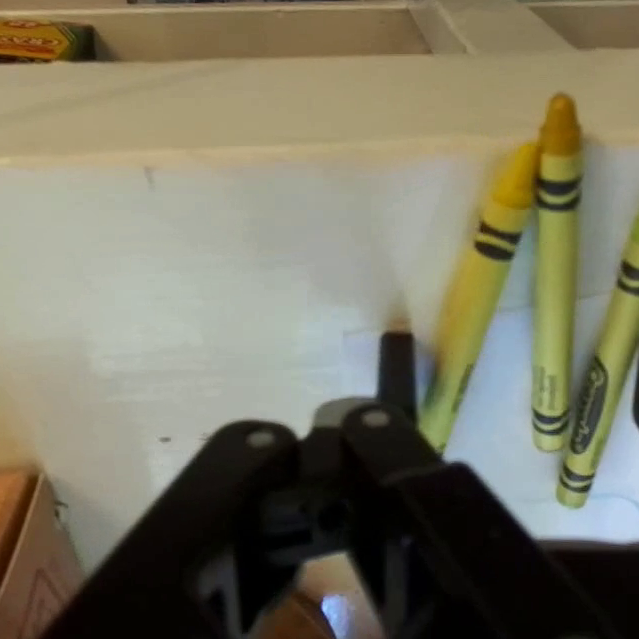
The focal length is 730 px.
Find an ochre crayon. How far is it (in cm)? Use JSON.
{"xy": [557, 288], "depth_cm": 15.3}
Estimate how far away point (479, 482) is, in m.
0.099
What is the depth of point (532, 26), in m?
0.338
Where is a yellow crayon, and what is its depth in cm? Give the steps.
Position in the image: (476, 288)
Endpoints: (452, 273), (502, 291)
Apparent size = √((502 - 452)² + (291 - 273)²) = 53 px
Physical size ≈ 1.1 cm
Depth = focal length × physical size / apparent size = 730 × 1.1 / 53 = 15.2 cm
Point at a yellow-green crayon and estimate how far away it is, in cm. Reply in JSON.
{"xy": [619, 337], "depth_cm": 16.4}
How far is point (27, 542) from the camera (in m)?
0.161
